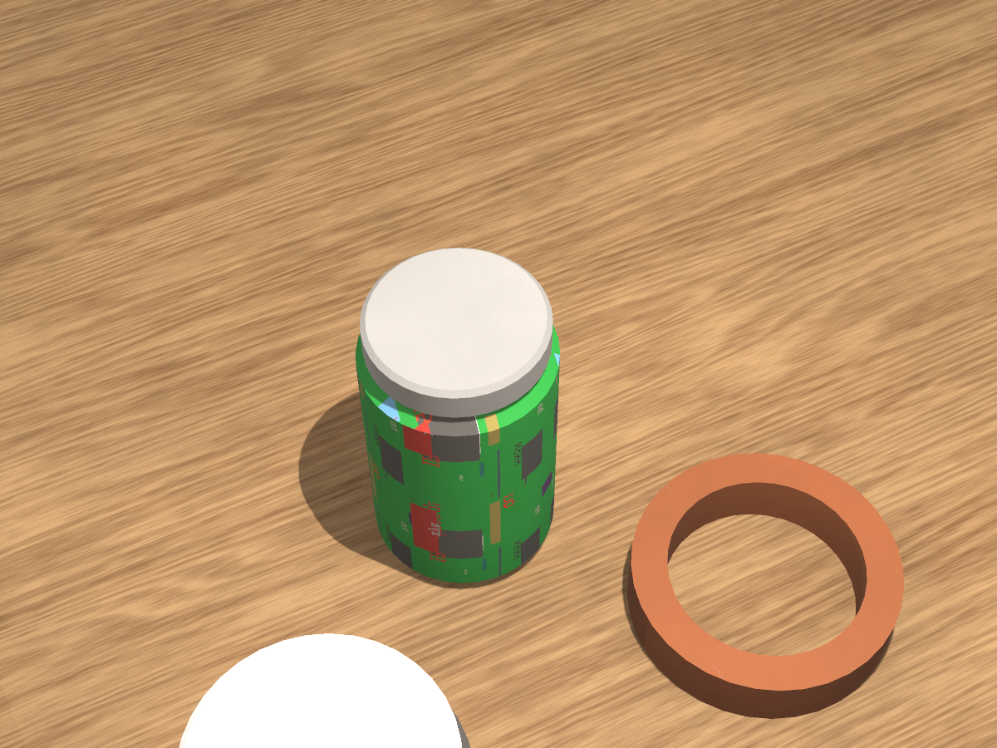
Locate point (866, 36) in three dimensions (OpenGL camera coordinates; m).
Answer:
(0.191, 0.175, -0.818)

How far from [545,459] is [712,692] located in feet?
0.351

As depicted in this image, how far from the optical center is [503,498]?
577mm

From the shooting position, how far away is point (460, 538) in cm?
59.3

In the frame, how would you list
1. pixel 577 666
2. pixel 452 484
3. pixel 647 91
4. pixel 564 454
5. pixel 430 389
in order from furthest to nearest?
1. pixel 647 91
2. pixel 564 454
3. pixel 577 666
4. pixel 452 484
5. pixel 430 389

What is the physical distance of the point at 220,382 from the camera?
68.7 centimetres

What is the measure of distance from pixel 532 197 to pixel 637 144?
2.48 inches

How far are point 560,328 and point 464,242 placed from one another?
0.068 meters

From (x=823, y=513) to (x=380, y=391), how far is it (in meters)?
0.193

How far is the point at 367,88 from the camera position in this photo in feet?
2.617

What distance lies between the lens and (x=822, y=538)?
636 millimetres

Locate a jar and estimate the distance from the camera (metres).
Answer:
(459, 412), 0.532 metres

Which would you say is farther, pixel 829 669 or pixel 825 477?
pixel 825 477

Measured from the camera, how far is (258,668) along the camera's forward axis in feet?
1.512

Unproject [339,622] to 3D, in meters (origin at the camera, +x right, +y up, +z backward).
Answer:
(-0.062, -0.097, -0.616)

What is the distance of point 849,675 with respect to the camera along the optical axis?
1.894ft

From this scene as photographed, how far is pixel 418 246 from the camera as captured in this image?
73.4 centimetres

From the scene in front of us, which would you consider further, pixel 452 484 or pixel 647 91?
pixel 647 91
